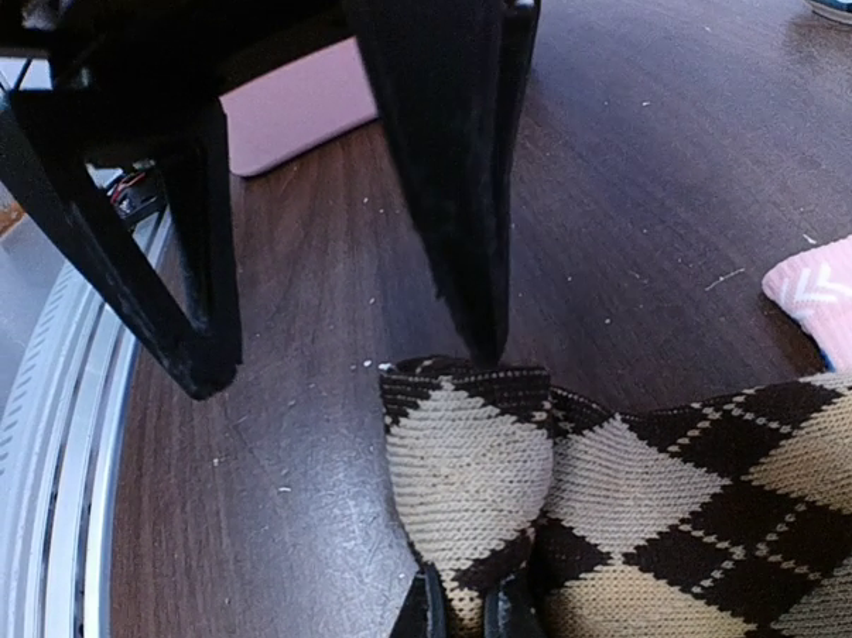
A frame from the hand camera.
- In the hand cam, gripper up or down to aim squarely at the tan-and-brown cloth @ (481, 463)?
a: down b: up
- b
- What forward advance puts the fingertips level with the tan-and-brown cloth @ (481, 463)?
- 0.007 m
